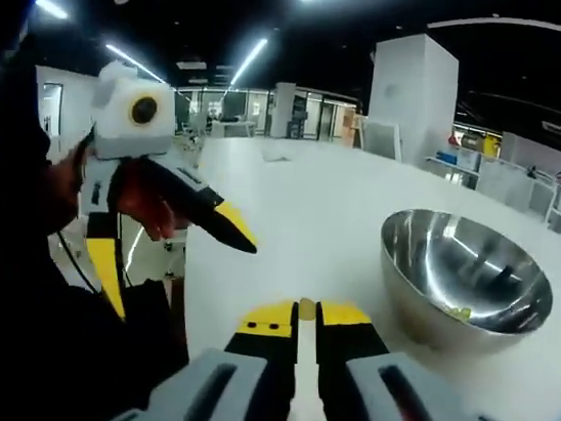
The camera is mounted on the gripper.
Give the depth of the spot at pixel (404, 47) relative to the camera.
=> 208.4 cm
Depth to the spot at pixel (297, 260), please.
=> 27.3 cm
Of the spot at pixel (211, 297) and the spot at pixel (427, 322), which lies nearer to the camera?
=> The spot at pixel (427, 322)
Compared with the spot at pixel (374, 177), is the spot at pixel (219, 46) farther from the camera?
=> Yep
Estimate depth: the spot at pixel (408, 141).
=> 244.0 cm
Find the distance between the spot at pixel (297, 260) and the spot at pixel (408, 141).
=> 292.6 cm
